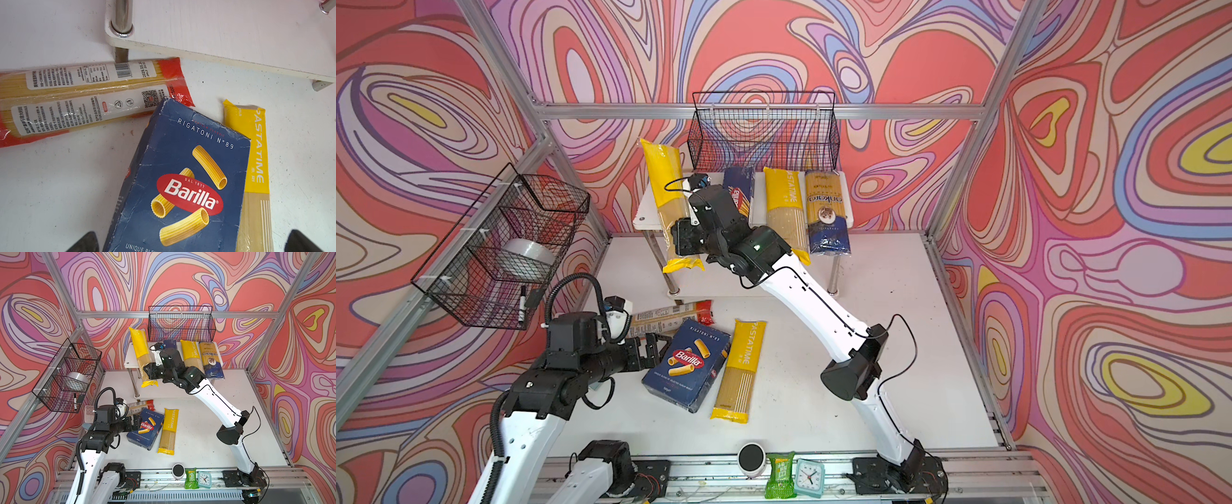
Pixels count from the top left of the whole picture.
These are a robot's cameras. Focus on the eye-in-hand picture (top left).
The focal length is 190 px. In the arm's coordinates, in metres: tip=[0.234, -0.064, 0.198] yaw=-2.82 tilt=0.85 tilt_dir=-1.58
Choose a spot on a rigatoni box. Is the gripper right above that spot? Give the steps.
Rigatoni box: at (182, 203)
Going straight down, the gripper lands at: (148, 223)
Error right in the picture ~ 0.036 m
Error up in the picture ~ 0.017 m
Picture right, in the arm's axes = (cos(yaw), sin(yaw)) = (cos(-2.82), sin(-2.82)) = (-0.949, -0.316)
Picture up, in the arm's axes = (-sin(yaw), cos(yaw)) = (0.316, -0.949)
Move = error right * picture right + error up * picture up = 0.036 * (-0.949, -0.316) + 0.017 * (0.316, -0.949) = (-0.029, -0.028) m
New position = tip + move = (0.234, -0.064) + (-0.029, -0.028) = (0.205, -0.092) m
Length of the move = sqrt((-0.029)**2 + (-0.028)**2) = 0.040 m
Lined up (within 0.02 m)? 0.040 >= 0.02, so no
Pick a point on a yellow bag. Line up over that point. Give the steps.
Yellow bag: at (256, 188)
Going straight down, the gripper lands at: (148, 223)
Error right in the picture ~ 0.176 m
Error up in the picture ~ 0.040 m
Picture right, in the arm's axes = (cos(yaw), sin(yaw)) = (cos(-2.82), sin(-2.82)) = (-0.949, -0.316)
Picture up, in the arm's axes = (-sin(yaw), cos(yaw)) = (0.316, -0.949)
Move = error right * picture right + error up * picture up = 0.176 * (-0.949, -0.316) + 0.040 * (0.316, -0.949) = (-0.154, -0.094) m
New position = tip + move = (0.234, -0.064) + (-0.154, -0.094) = (0.080, -0.158) m
Length of the move = sqrt((-0.154)**2 + (-0.094)**2) = 0.180 m
Lined up before the move (within 0.02 m)? 0.180 >= 0.02, so no
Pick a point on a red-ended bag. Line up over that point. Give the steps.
Red-ended bag: at (58, 101)
Going straight down, the gripper lands at: (148, 223)
Error right in the picture ~ -0.114 m
Error up in the picture ~ 0.132 m
Picture right, in the arm's axes = (cos(yaw), sin(yaw)) = (cos(-2.82), sin(-2.82)) = (-0.949, -0.316)
Picture up, in the arm's axes = (-sin(yaw), cos(yaw)) = (0.316, -0.949)
Move = error right * picture right + error up * picture up = -0.114 * (-0.949, -0.316) + 0.132 * (0.316, -0.949) = (0.150, -0.089) m
New position = tip + move = (0.234, -0.064) + (0.150, -0.089) = (0.384, -0.153) m
Length of the move = sqrt(0.150**2 + (-0.089)**2) = 0.174 m
Lined up before the move (within 0.02 m)? 0.174 >= 0.02, so no
